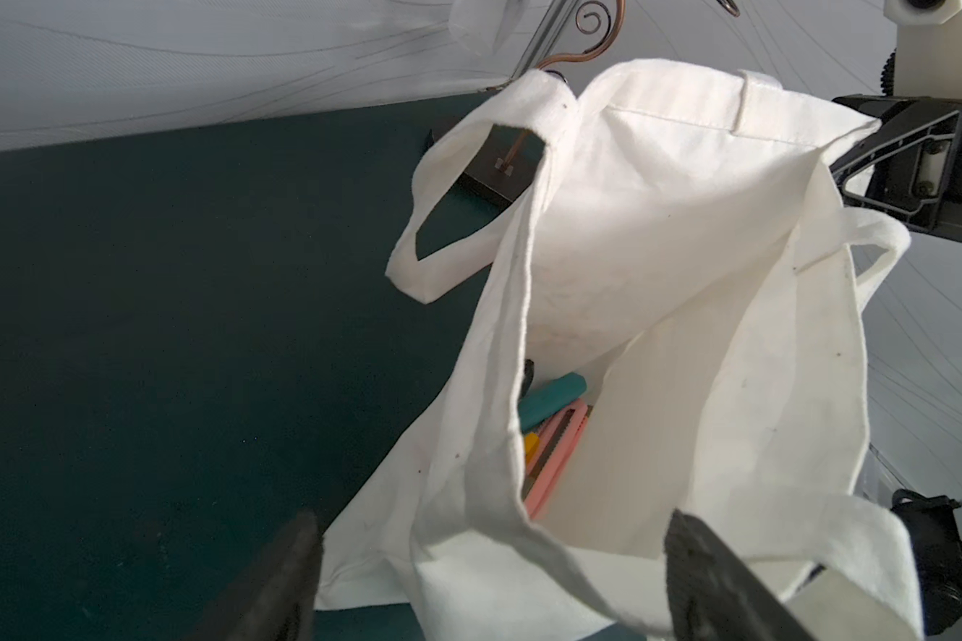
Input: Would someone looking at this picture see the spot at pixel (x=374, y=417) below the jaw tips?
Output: no
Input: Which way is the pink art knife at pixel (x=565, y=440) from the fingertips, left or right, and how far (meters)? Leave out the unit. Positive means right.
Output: 0.048
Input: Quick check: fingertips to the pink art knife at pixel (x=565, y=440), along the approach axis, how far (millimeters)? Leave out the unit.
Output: 204
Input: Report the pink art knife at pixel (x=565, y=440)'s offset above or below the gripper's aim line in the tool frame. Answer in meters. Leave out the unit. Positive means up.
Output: -0.178
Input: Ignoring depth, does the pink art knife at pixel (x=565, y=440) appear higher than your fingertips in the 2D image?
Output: yes
